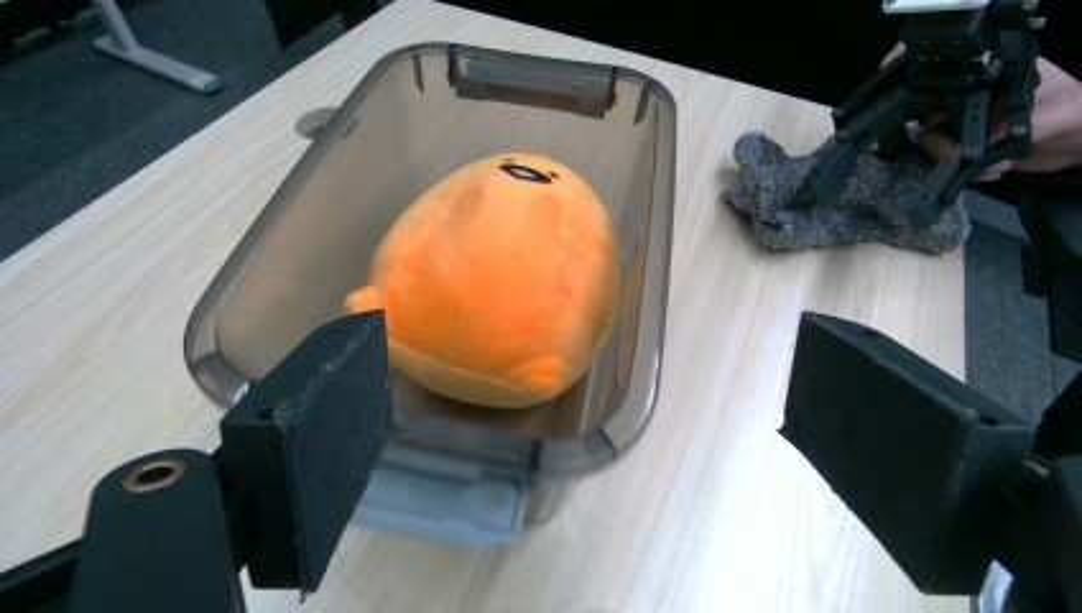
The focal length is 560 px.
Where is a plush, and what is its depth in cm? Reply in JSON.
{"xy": [498, 272], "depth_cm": 24.6}
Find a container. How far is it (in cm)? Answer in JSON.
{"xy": [447, 105], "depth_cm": 33.5}
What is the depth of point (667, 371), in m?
0.340
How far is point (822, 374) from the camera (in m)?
0.091
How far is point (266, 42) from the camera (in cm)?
188.3
